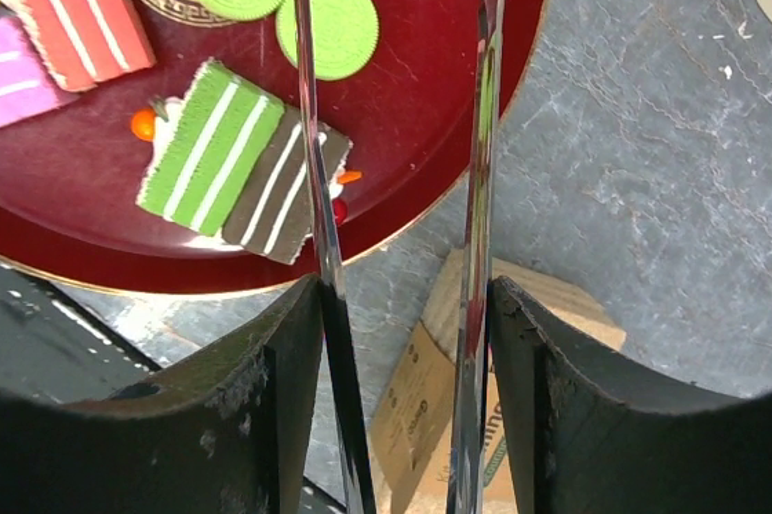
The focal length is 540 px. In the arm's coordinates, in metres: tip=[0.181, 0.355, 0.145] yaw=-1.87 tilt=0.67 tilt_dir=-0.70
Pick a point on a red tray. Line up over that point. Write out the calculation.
Red tray: pixel (58, 174)
Where the gripper would land: (335, 201)
Error right in the picture ≈ -0.115 m
Error up in the picture ≈ 0.017 m
Picture right, in the arm's axes = (cos(yaw), sin(yaw)) = (cos(-1.87), sin(-1.87)) = (-0.295, -0.956)
Picture up, in the arm's axes = (-sin(yaw), cos(yaw)) = (0.956, -0.295)
Move = error right × picture right + error up × picture up = -0.115 × (-0.295, -0.956) + 0.017 × (0.956, -0.295) = (0.050, 0.105) m
Target = tip + move = (0.181, 0.355) + (0.050, 0.105) = (0.231, 0.460) m
Distance to move = √(0.050² + 0.105²) = 0.116 m
Lined up to begin with (within 0.02 m)? 0.116 ≥ 0.02, so no
